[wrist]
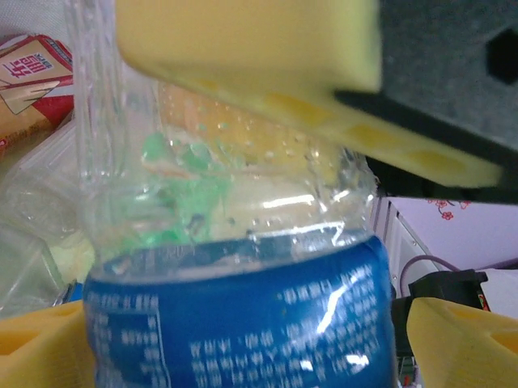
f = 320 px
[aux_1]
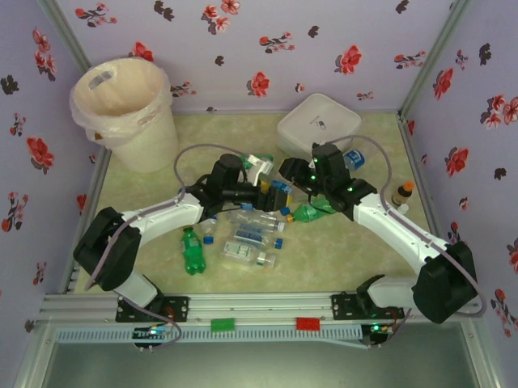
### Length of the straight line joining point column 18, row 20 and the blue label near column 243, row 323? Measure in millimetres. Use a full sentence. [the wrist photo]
From point column 18, row 20 to the blue label near column 243, row 323 it is 273 millimetres.

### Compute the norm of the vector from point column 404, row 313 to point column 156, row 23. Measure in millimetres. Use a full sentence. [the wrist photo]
A straight line from point column 404, row 313 to point column 156, row 23 would be 398 millimetres long.

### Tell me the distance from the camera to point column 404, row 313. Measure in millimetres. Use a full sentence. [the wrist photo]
The camera is separated from point column 404, row 313 by 363 millimetres.

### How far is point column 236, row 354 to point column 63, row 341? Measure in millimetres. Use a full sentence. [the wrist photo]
The distance from point column 236, row 354 to point column 63, row 341 is 45 millimetres.

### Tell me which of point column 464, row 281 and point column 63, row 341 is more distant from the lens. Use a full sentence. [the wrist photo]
Comparing how far point column 464, row 281 and point column 63, row 341 are from the camera, the farther is point column 464, row 281.

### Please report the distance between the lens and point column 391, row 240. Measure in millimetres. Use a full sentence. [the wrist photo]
Judging by eye, point column 391, row 240 is 585 millimetres from the camera.

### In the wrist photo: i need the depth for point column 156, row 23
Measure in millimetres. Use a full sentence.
The distance from the camera to point column 156, row 23 is 49 millimetres.

